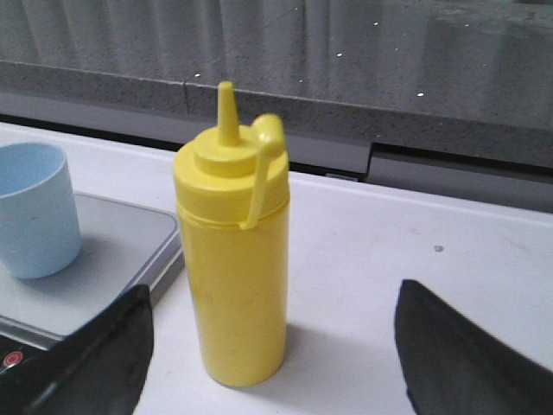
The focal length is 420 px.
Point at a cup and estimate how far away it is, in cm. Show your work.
Location: (41, 241)
Edges: (41, 143), (41, 276)
Size in pixels = 276 − 143 = 133 px
Actual size ≈ 10.1 cm
Depth = focal length × actual size ÷ size in pixels = 420 × 10.1 ÷ 133 = 31.9 cm
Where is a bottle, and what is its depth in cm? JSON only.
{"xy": [231, 170], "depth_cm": 20.7}
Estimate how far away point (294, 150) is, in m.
0.519
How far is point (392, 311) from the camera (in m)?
0.347
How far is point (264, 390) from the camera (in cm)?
29.1
